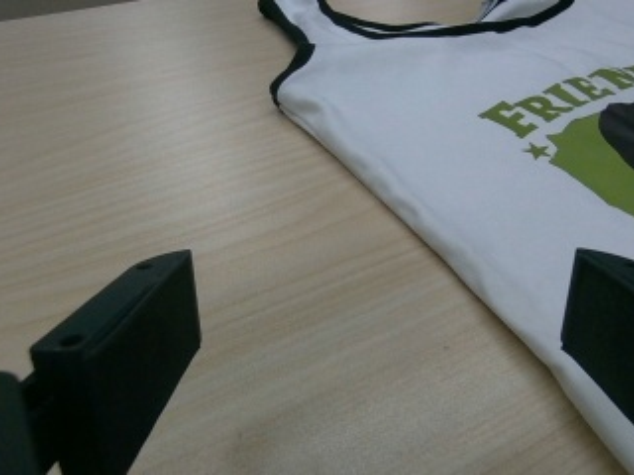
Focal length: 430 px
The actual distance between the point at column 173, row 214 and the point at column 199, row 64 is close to 0.15 m.
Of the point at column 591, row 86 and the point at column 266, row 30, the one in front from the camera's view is the point at column 591, row 86.
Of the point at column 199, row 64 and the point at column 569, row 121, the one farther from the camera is the point at column 199, row 64.
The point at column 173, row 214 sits 0.19 m from the camera.
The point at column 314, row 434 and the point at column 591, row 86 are 0.24 m apart.
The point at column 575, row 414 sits 0.11 m from the camera.
